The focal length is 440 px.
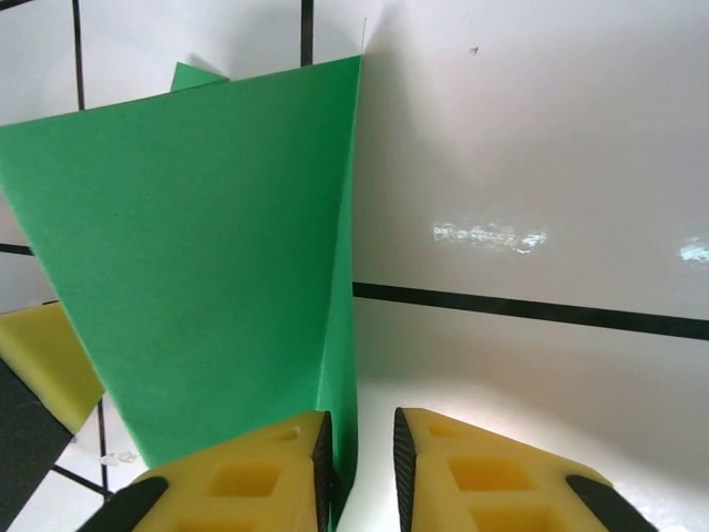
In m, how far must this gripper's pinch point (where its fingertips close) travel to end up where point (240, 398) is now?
0.031

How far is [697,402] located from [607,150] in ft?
0.176

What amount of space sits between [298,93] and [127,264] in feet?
0.171

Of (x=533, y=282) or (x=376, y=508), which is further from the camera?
(x=376, y=508)

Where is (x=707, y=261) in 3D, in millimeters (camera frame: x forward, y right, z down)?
(83, 68, -2)

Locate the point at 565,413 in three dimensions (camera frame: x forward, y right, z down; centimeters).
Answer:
(9.8, 4.8, 3.2)

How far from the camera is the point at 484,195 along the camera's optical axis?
100 mm

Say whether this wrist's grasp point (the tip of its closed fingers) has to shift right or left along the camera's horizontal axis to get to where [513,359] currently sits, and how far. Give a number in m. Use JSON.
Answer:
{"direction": "right", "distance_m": 0.035}

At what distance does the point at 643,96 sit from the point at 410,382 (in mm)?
81

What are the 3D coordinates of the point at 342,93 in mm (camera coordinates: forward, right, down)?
(106, -3, -43)

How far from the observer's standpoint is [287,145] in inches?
3.92

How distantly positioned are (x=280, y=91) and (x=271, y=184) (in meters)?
0.021

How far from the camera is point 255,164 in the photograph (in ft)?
0.317

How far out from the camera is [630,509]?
56 mm

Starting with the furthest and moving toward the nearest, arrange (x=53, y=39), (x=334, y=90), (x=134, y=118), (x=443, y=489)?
(x=53, y=39) > (x=334, y=90) > (x=134, y=118) > (x=443, y=489)

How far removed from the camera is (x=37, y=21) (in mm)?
167

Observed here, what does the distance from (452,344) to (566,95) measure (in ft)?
0.199

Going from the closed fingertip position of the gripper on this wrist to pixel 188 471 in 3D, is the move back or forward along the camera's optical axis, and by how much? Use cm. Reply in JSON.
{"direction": "back", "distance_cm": 2.7}

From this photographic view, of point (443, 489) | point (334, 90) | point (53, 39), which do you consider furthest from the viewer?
point (53, 39)

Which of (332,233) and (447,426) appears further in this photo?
(332,233)

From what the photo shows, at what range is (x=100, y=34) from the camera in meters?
0.152

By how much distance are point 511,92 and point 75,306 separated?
0.102 metres

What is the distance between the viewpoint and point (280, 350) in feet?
0.354

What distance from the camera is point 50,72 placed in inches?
6.59

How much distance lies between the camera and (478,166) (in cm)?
10.0

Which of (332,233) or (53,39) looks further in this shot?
(53,39)

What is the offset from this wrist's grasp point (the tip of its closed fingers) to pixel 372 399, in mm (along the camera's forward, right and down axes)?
(27, 3, 1)
